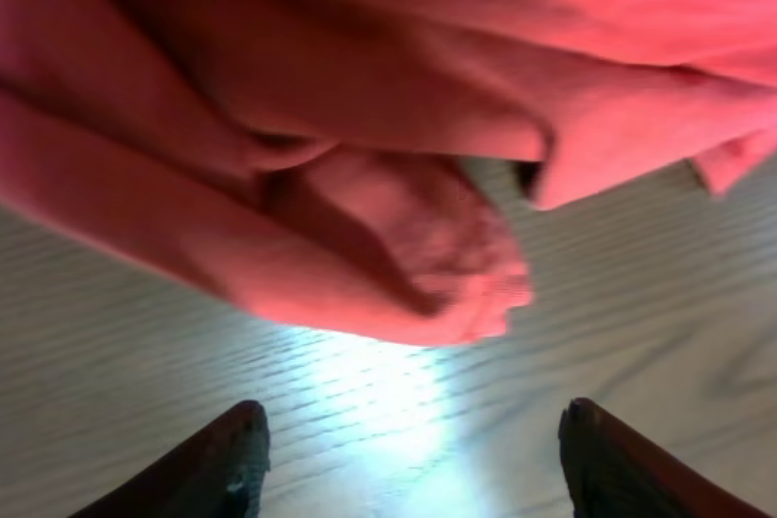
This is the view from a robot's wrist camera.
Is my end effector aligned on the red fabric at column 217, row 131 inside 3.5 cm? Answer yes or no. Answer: no
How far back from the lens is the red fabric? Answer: 10.9 cm
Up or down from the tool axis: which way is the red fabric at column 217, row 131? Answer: up
